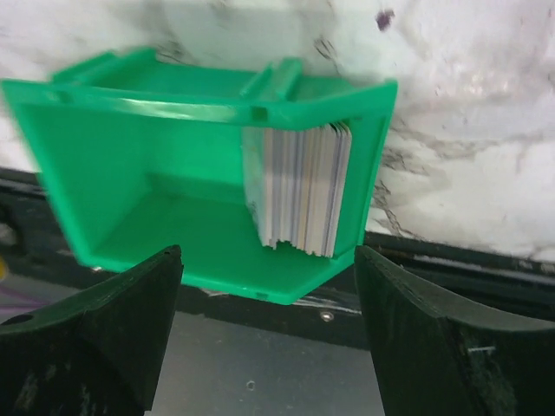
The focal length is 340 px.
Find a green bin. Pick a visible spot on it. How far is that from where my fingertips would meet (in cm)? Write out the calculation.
Where the fingertips would meet: at (266, 255), depth ≈ 14.9 cm
Green bin: at (133, 134), depth ≈ 24.0 cm
Forward = object depth - fingertip depth = 24.0 - 14.9 = 9.1 cm
Right of the fingertips ≈ -9.8 cm
Down from the fingertips ≈ -7.3 cm
Total distance = √(forward² + right² + down²) = √(9.1² + (-9.8)² + (-7.3)²) = 15.2 cm
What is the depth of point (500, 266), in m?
0.251
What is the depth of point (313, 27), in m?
0.182
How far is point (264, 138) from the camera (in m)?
0.172
